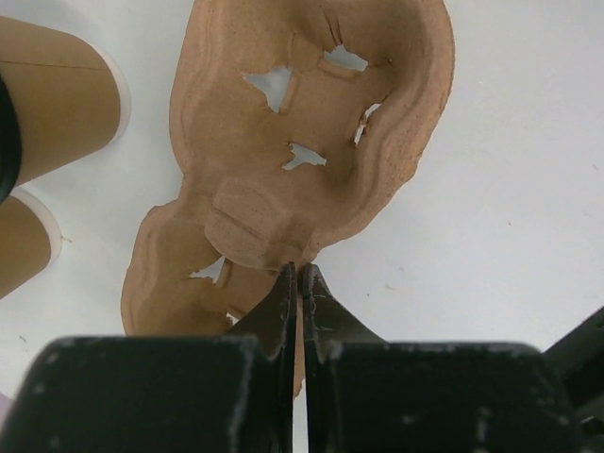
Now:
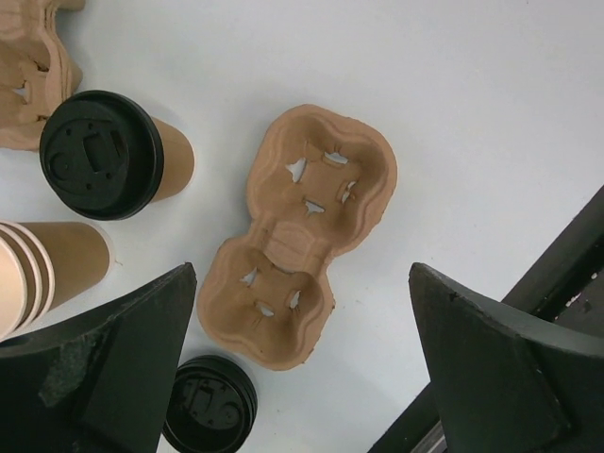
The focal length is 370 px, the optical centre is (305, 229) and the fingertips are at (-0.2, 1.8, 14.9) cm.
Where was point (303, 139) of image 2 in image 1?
[283, 27]
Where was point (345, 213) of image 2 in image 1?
[357, 164]
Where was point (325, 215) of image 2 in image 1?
[324, 170]
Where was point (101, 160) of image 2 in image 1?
out of view
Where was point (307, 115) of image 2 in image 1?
out of view
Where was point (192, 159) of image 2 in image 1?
[114, 86]
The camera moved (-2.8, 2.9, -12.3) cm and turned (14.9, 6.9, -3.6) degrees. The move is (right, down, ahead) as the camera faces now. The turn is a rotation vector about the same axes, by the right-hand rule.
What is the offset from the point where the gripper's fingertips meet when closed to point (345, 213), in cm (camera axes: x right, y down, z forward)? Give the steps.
In image 1: (357, 164)
Lens distortion: small
Corrected for the turn = (357, 164) rotated by (-14.9, -6.9, 3.6) degrees = (312, 263)
Disparity in y = 263 − 213 = 50 px
Pixels from centre = 263 − 229 = 34 px
Depth = (focal length × move down − pixels from centre × move ahead) / disparity = (370 × 2.9 − 34 × (-12.3)) / 50 = (1073 − (-418.2)) / 50 = 1491.2 / 50 = 29.8 cm
Right of the camera = (x − centre x) × depth / focal length = (345 − 305) × 29.8 / 370 = 3.2 cm
Down from the camera = (y − centre y) × depth / focal length = (213 − 229) × 29.8 / 370 = -1.3 cm
Offset = (right, down, depth) − fingertips = (3.2, -1.3, 29.8) − (-0.2, 1.8, 14.9) = (3.4, -3.1, 14.9) cm
Would the fingertips close on that exact spot? no
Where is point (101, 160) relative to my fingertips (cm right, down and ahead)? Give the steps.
In image 1: out of view, so can't triangulate
Estimated depth ≈ 24.2 cm
Right of the camera ≈ -13.5 cm
Down from the camera ≈ -4.5 cm
Offset = (right, down, depth) − fingertips = (-13.5, -4.5, 24.2) − (-0.2, 1.8, 14.9) = (-13.3, -6.3, 9.3) cm
Would the fingertips close on that exact spot? no
